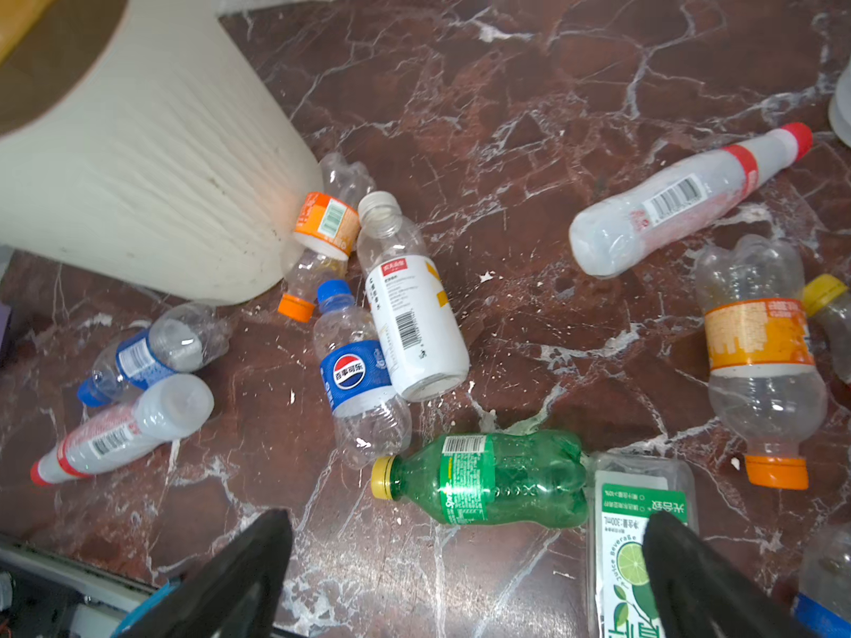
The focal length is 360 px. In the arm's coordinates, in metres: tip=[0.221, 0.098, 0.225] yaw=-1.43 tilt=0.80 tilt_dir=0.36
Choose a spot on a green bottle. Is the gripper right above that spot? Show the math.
Green bottle: at (495, 478)
Spot straight below the gripper: (517, 476)
Gap right in the image ≈ -0.015 m
Gap up in the image ≈ -0.002 m
Image right, in the arm's axes = (cos(yaw), sin(yaw)) = (cos(-1.43), sin(-1.43)) = (0.140, -0.990)
Image up, in the arm's axes = (-sin(yaw), cos(yaw)) = (0.990, 0.140)
Move = gap right × image right + gap up × image up = -0.015 × (0.140, -0.990) + (-0.002) × (0.990, 0.140) = (-0.004, 0.015) m
New position = tip + move = (0.221, 0.098) + (-0.004, 0.015) = (0.217, 0.113) m
Length of the move = √((-0.004)² + 0.015²) = 0.016 m
Lined up (within 0.02 m)? 0.016 < 0.02, so yes
